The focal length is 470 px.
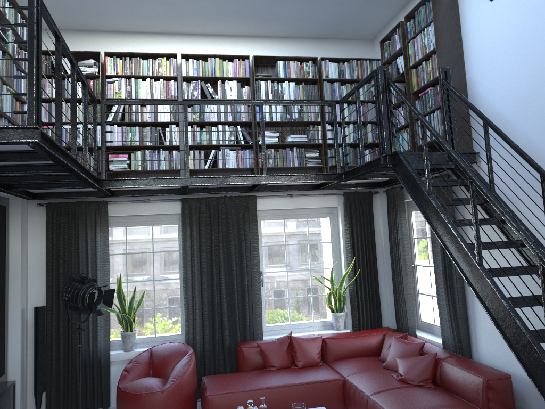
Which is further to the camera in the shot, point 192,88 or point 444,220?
point 192,88

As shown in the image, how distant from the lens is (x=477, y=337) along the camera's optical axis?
4.52 meters

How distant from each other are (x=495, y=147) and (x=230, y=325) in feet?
11.7

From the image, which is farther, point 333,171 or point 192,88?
point 333,171

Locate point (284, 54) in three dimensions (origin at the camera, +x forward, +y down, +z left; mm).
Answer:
(6382, -1771, -162)

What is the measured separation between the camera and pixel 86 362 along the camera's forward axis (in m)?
5.32

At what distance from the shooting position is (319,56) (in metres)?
6.48

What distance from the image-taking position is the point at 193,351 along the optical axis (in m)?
5.18

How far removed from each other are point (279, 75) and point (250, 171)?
128 cm

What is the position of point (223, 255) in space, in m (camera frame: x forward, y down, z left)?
(5.81, 0.87, 0.60)

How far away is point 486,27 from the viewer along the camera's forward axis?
4257mm

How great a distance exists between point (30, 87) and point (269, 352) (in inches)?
150

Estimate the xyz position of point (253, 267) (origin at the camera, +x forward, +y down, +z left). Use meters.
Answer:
(5.82, 1.00, 0.24)

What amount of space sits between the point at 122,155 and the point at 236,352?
271 centimetres

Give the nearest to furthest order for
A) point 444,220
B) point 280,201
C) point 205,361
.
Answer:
point 444,220, point 205,361, point 280,201

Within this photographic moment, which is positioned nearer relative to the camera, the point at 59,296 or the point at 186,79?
the point at 59,296

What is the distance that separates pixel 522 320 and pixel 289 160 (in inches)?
141

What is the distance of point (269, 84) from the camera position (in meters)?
6.01

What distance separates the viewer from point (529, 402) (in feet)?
12.7

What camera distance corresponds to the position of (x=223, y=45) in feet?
20.4

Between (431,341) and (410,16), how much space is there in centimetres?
360

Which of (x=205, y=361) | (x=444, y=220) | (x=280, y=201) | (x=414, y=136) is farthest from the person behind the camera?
(x=280, y=201)

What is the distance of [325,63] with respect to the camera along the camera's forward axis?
620 cm
